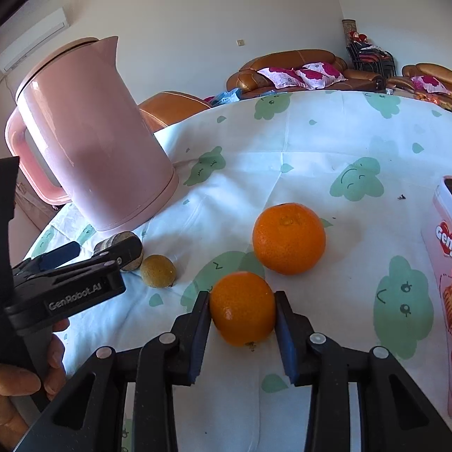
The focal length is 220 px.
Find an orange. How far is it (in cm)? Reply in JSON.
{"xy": [289, 235], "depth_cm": 11.9}
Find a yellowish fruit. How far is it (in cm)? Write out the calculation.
Location: (158, 273)
Opposite edges: (158, 254), (158, 287)
Size in the image = 287 - 254 = 33 px
Real size: about 2.4 cm
Distance from the camera = focal length * real size / size in the image = 220 * 2.4 / 33 = 16.0 cm
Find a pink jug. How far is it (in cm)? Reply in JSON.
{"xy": [80, 114], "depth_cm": 13.8}
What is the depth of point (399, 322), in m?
0.09
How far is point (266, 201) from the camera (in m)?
0.19
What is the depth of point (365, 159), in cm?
17.7
